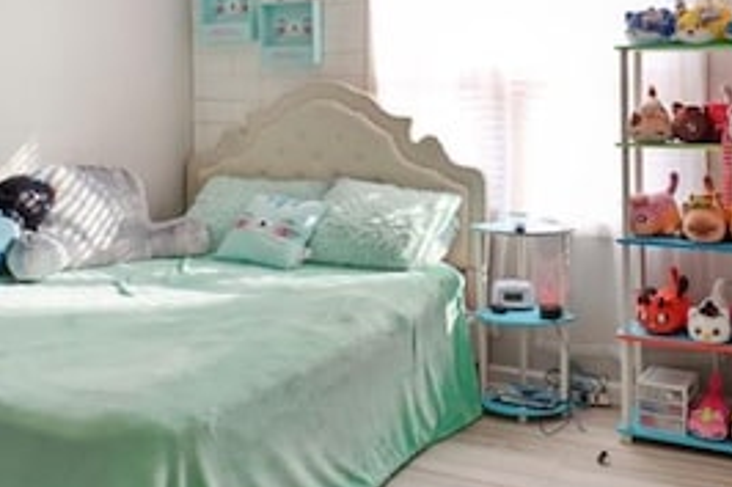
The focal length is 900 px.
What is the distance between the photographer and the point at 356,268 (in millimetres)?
3728

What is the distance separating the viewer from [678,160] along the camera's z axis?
3.64 meters

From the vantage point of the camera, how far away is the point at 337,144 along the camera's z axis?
13.7 ft

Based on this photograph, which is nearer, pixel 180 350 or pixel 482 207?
pixel 180 350

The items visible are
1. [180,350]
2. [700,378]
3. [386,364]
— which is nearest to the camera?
[180,350]

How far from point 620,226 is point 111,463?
2.29 metres

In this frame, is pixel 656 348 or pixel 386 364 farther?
pixel 656 348

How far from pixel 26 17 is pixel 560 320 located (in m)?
2.50

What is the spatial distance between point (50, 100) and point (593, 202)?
7.74 feet

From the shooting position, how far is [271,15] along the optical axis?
14.3 feet

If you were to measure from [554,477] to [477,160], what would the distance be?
1448mm

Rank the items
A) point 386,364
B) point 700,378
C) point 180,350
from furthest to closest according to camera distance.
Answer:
point 700,378 → point 386,364 → point 180,350

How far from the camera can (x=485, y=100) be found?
13.1 ft

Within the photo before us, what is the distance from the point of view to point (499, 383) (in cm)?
407

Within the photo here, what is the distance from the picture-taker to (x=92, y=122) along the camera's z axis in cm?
409

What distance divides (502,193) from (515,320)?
66 centimetres

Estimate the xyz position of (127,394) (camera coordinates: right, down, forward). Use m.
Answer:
(-0.56, 0.35, 2.23)

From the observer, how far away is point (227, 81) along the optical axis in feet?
15.0

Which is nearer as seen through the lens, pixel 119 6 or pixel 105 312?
pixel 105 312

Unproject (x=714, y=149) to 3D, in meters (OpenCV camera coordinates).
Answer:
(1.35, -0.37, 3.43)

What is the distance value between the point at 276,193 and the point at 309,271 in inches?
23.1

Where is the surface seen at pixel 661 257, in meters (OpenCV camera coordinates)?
(1.22, 0.05, 3.72)

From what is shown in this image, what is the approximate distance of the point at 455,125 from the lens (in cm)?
408
